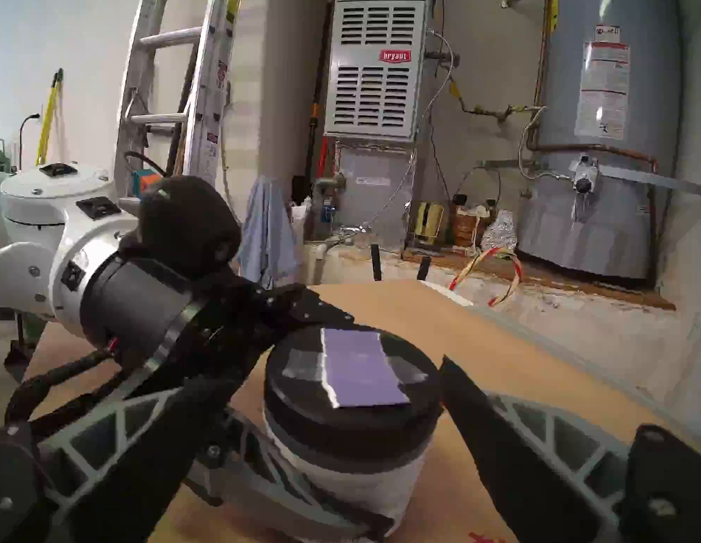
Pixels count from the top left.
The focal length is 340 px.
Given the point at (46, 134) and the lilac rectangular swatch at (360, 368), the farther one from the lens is the point at (46, 134).
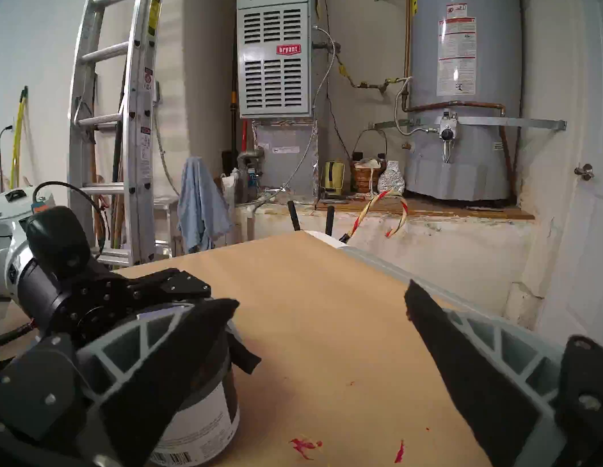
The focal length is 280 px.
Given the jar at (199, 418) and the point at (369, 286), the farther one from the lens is the point at (369, 286).
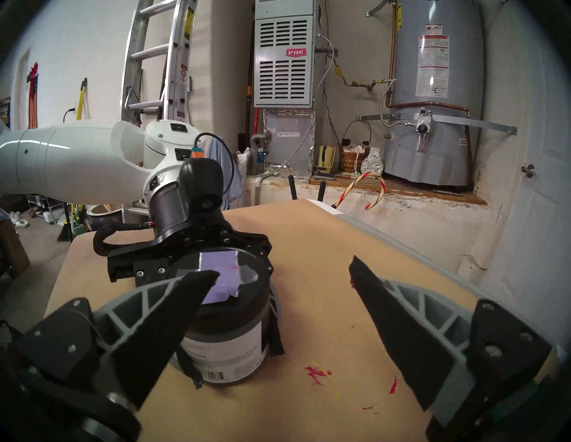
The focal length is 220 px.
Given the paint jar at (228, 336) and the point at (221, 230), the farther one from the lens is the point at (221, 230).
